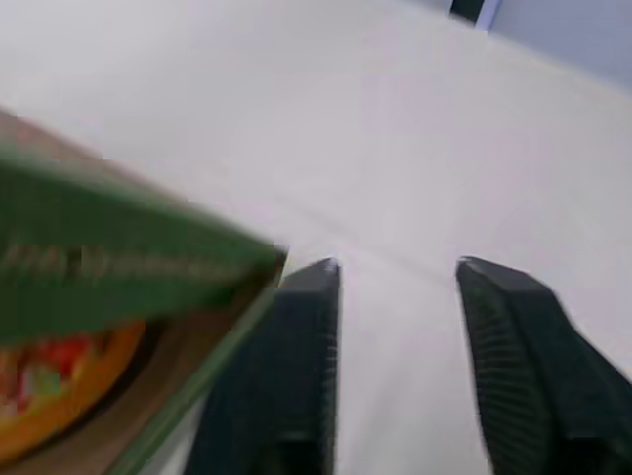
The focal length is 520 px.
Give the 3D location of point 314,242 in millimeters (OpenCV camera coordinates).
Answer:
(0, 3, 351)

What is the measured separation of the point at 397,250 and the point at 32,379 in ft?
0.71

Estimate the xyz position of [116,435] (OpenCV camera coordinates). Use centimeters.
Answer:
(-8.4, 8.4, 23.1)

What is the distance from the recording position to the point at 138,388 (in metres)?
0.24

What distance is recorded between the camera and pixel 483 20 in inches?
29.37

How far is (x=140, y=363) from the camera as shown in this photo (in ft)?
0.83

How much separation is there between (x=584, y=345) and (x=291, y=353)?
37mm

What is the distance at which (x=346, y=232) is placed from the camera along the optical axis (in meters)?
0.36

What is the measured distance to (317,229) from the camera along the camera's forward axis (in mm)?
360

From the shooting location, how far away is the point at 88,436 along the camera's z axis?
229 mm

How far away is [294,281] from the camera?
3.27 inches

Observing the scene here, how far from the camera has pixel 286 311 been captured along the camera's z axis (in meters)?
0.07

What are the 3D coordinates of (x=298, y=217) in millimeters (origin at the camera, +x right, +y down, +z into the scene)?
(-12, -14, 366)

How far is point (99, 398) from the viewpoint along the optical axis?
0.786ft
